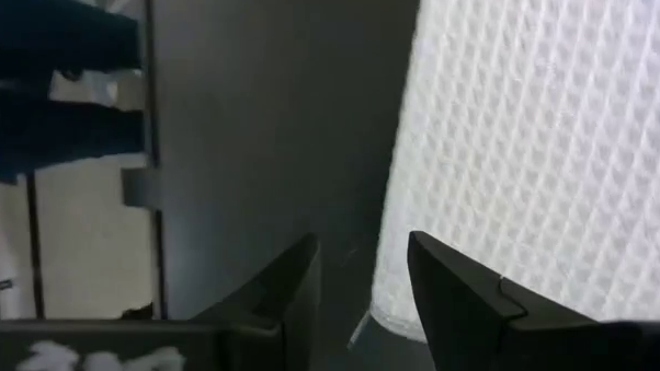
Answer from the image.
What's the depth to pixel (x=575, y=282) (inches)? 5.3
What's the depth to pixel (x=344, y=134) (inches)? 6.5
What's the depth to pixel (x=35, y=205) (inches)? 68.8
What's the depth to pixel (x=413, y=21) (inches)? 5.9
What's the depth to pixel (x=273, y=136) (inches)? 7.1
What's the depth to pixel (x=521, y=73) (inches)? 5.4
